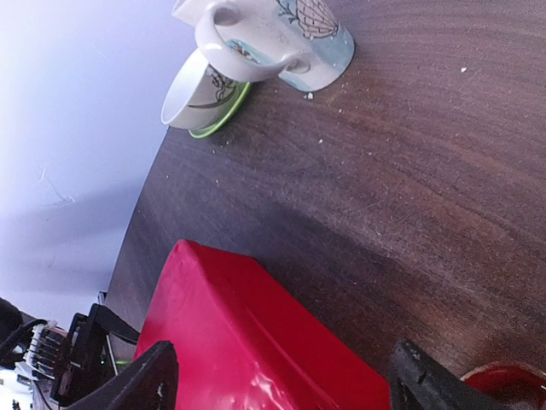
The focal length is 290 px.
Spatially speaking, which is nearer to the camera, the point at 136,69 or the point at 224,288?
the point at 224,288

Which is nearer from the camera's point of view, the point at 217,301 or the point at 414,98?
the point at 217,301

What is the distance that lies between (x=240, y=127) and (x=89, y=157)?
384mm

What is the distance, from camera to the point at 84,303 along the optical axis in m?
0.593

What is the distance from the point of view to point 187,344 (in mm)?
155

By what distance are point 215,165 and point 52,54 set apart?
43.3cm

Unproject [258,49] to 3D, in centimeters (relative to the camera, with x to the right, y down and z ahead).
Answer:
(-1.4, -11.7, 19.9)

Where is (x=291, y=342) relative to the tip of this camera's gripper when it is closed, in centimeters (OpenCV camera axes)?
(0.5, 1.6, 4.5)

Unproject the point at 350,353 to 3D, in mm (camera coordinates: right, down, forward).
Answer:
(43, 88, 152)

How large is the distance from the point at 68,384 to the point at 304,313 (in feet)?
0.797

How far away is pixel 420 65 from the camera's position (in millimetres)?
178

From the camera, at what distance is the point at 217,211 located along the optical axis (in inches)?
12.03

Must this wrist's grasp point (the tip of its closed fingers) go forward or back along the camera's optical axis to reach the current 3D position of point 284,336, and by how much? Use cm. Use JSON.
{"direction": "forward", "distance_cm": 4.7}

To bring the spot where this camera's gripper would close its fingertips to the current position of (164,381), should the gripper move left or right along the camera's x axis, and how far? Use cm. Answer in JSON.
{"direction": "left", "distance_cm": 4.1}

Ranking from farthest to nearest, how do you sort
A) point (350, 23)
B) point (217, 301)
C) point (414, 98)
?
point (350, 23), point (414, 98), point (217, 301)

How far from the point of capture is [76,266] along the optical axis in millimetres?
558

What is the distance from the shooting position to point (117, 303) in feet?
1.598

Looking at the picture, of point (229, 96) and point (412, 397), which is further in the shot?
point (229, 96)

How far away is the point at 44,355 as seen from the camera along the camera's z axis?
144 mm

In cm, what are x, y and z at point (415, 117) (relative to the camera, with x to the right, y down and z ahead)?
(9.1, -5.7, 17.2)

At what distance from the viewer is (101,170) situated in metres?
0.524

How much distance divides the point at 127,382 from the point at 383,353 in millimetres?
134

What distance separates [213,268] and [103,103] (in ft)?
1.617

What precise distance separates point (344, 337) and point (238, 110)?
28.0cm

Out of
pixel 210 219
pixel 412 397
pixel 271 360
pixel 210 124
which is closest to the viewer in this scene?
pixel 412 397

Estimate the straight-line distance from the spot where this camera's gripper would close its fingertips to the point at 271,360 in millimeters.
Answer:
26

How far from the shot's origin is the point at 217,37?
0.147 m
